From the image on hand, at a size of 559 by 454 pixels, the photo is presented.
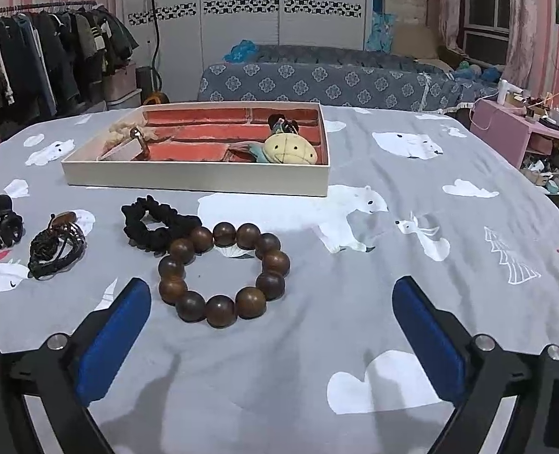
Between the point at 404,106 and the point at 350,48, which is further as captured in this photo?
the point at 350,48

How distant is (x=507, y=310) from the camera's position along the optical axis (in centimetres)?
16.6

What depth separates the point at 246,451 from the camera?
0.367 ft

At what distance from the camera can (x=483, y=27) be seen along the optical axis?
203.6cm

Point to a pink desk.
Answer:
(527, 132)

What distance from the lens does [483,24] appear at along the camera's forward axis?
2.036 meters

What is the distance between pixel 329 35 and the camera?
9.424ft

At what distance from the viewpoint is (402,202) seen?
10.98 inches

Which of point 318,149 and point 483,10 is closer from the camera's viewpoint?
point 318,149

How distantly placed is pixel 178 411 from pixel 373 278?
154mm

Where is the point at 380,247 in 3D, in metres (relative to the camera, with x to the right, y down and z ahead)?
(0.082, 0.017, 0.230)

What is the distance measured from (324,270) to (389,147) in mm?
259

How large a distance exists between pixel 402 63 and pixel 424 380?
10.400ft

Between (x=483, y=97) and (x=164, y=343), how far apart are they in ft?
6.648

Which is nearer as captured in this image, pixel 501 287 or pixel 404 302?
pixel 404 302

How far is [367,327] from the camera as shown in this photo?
0.170 meters

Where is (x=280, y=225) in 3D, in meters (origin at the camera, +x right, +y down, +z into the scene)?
(0.001, -0.001, 0.258)

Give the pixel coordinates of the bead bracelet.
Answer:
[223, 270]

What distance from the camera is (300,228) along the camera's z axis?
0.831 feet

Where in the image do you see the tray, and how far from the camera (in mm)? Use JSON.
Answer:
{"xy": [197, 179], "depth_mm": 295}
